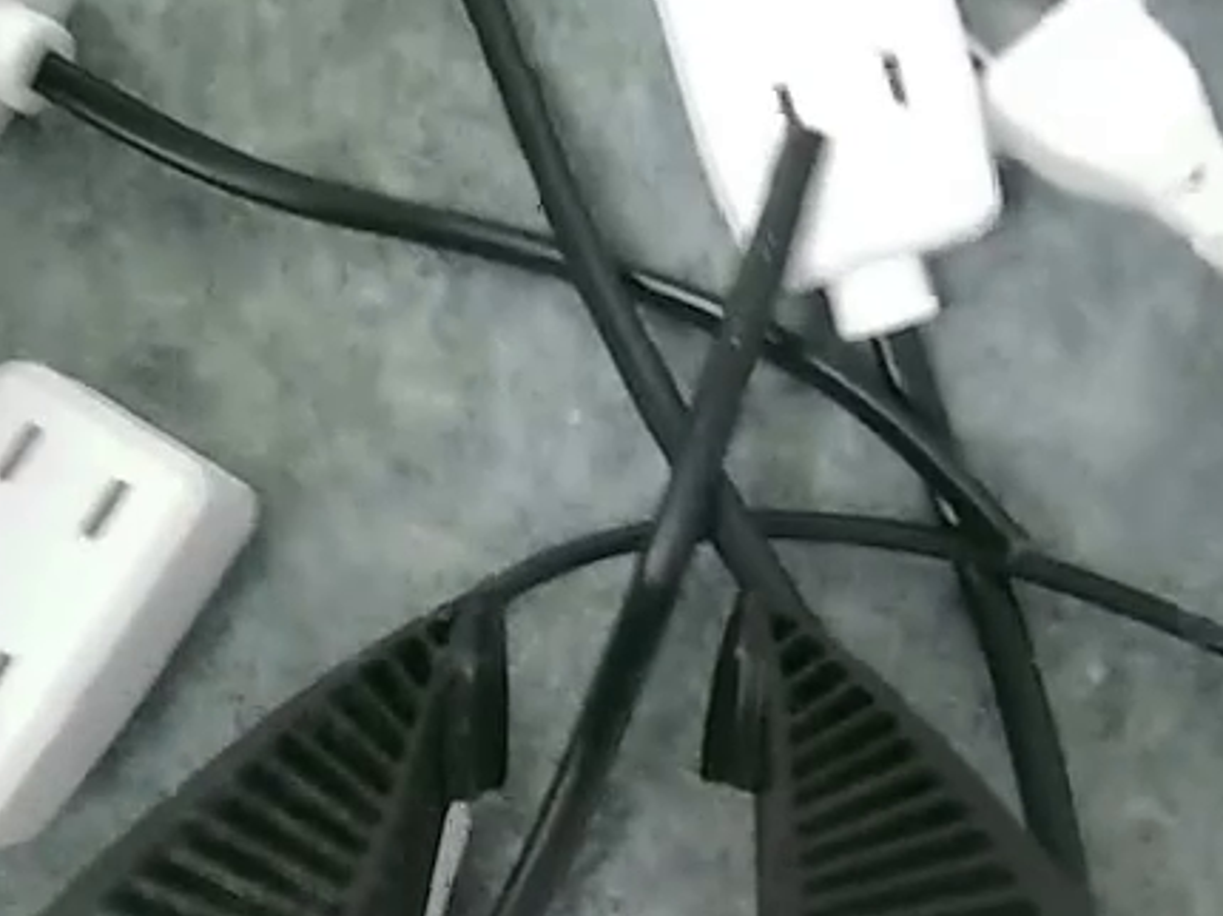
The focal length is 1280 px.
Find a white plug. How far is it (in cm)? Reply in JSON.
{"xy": [1127, 106], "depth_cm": 14.2}
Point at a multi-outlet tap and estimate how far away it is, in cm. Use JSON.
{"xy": [814, 7], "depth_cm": 13.9}
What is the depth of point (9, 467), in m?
0.141
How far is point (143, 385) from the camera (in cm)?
16.2
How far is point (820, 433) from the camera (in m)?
0.155
